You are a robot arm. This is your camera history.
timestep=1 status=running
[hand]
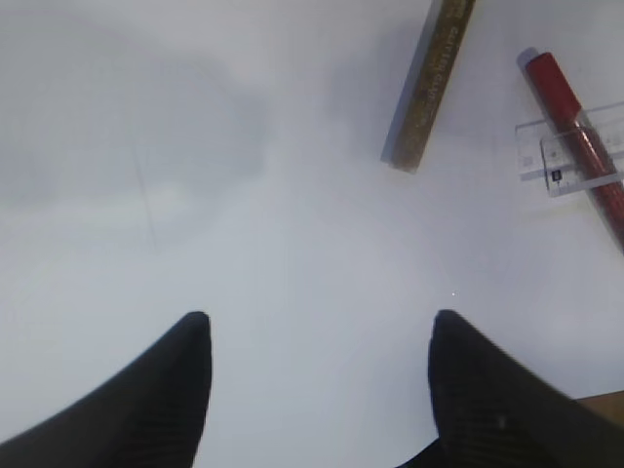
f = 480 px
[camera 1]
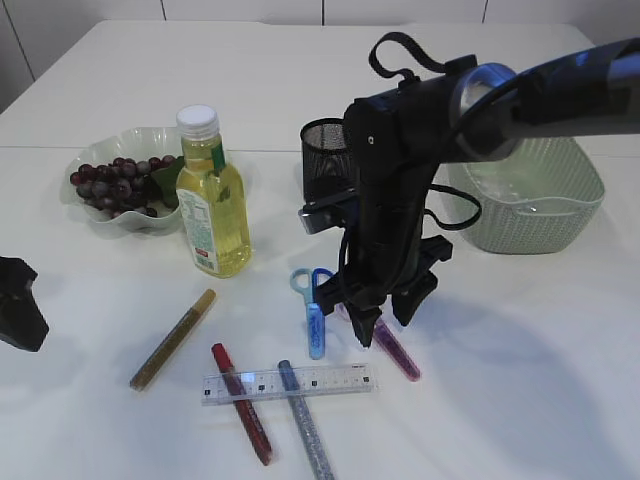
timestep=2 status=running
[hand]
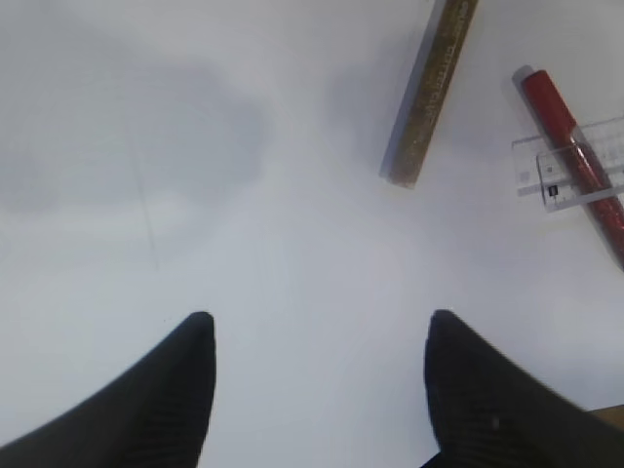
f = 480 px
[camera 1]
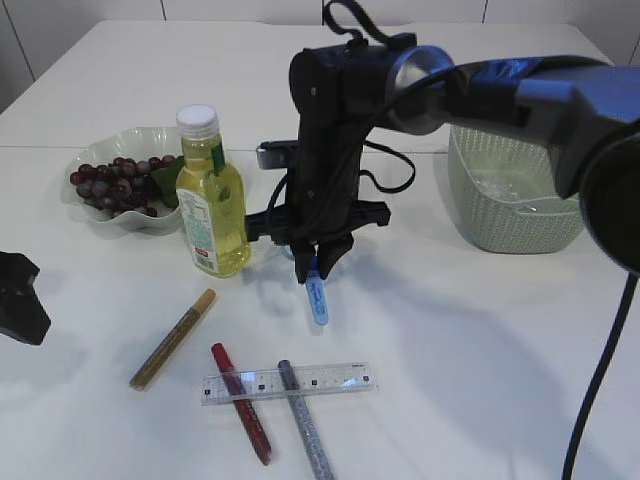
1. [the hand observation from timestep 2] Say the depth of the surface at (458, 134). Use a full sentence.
Seen from the camera, the surface at (458, 134) lies at a depth of 9.7 in.
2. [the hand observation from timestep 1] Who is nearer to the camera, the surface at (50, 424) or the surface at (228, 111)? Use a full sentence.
The surface at (50, 424) and the surface at (228, 111) differ in depth, and the closer of them is the surface at (50, 424).
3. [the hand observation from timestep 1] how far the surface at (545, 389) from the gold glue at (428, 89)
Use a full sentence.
A string stretched from the surface at (545, 389) to the gold glue at (428, 89) would measure 6.7 in.
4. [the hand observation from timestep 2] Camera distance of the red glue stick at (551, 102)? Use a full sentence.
The red glue stick at (551, 102) sits 9.4 in from the camera.
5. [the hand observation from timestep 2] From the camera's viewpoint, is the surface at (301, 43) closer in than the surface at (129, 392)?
no
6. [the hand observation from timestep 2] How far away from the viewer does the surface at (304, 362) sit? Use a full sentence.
The photo places the surface at (304, 362) at a depth of 10.1 in.
